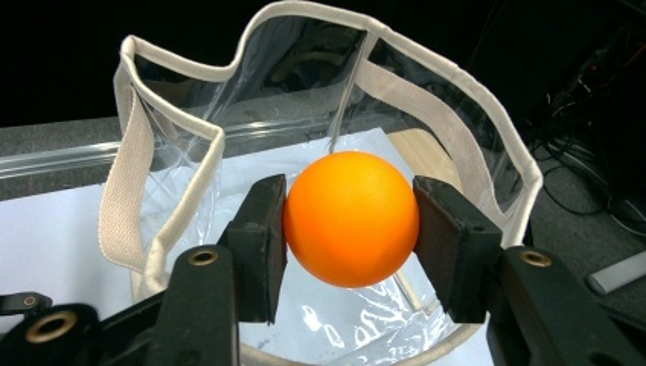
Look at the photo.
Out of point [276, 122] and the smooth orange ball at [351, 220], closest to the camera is the smooth orange ball at [351, 220].
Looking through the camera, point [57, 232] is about 32.2 cm away.
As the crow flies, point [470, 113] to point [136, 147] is 23.7 cm.
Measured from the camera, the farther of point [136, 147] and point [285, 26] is point [285, 26].
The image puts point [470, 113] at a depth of 24.9 cm.
